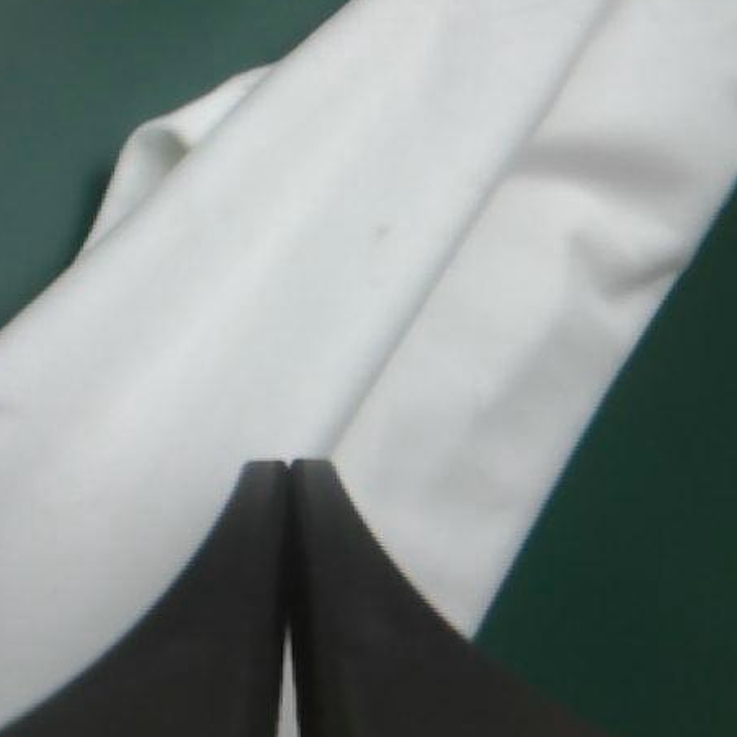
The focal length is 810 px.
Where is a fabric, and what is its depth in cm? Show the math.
Location: (388, 259)
Endpoints: (112, 183), (511, 556)
Size in pixels = sqrt((511 - 112)^2 + (556 - 183)^2) = 546 px
Real size ≈ 14.9 cm
Distance from the camera = focal length * real size / size in pixels = 810 * 14.9 / 546 = 22.1 cm
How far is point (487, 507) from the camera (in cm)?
22.8
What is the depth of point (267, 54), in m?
0.22
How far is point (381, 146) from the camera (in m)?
0.23
